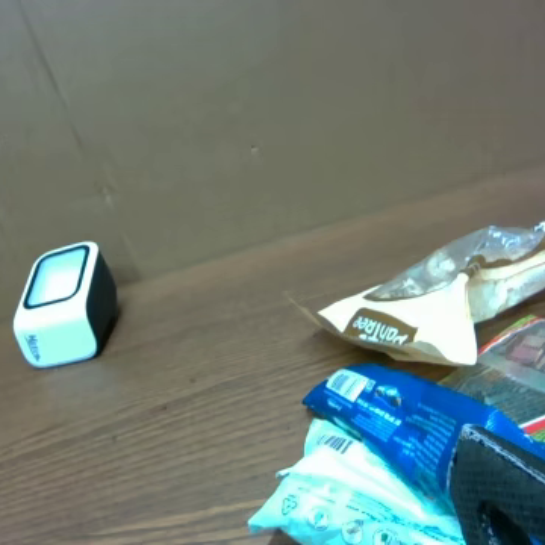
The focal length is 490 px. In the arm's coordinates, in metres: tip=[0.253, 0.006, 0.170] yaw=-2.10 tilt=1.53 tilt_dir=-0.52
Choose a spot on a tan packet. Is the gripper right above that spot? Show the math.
Tan packet: at (407, 318)
Going straight down, the gripper lands: below the image
Gap right in the image ≈ 0.093 m
Gap up in the image ≈ 0.219 m
Image right, in the arm's axes = (cos(yaw), sin(yaw)) = (cos(-2.10), sin(-2.10)) = (-0.505, -0.863)
Image up, in the arm's axes = (-sin(yaw), cos(yaw)) = (0.863, -0.505)
Move = gap right × image right + gap up × image up = 0.093 × (-0.505, -0.863) + 0.219 × (0.863, -0.505) = (0.142, -0.191) m
Goal = tip + move = (0.253, 0.006) + (0.142, -0.191) = (0.395, -0.185) m
Length of the move = √(0.142² + (-0.191)²) = 0.238 m
Lined up (within 0.02 m)? 0.238 ≥ 0.02, so no
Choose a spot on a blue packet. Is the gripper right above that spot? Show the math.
Blue packet: at (404, 414)
Going straight down, the gripper lands: below the image
Gap right in the image ≈ 0.060 m
Gap up in the image ≈ 0.125 m
Image right, in the arm's axes = (cos(yaw), sin(yaw)) = (cos(-2.10), sin(-2.10)) = (-0.505, -0.863)
Image up, in the arm's axes = (-sin(yaw), cos(yaw)) = (0.863, -0.505)
Move = gap right × image right + gap up × image up = 0.060 × (-0.505, -0.863) + 0.125 × (0.863, -0.505) = (0.078, -0.115) m
Goal = tip + move = (0.253, 0.006) + (0.078, -0.115) = (0.331, -0.109) m
Length of the move = √(0.078² + (-0.115)²) = 0.139 m
Lined up (within 0.02 m)? 0.139 ≥ 0.02, so no
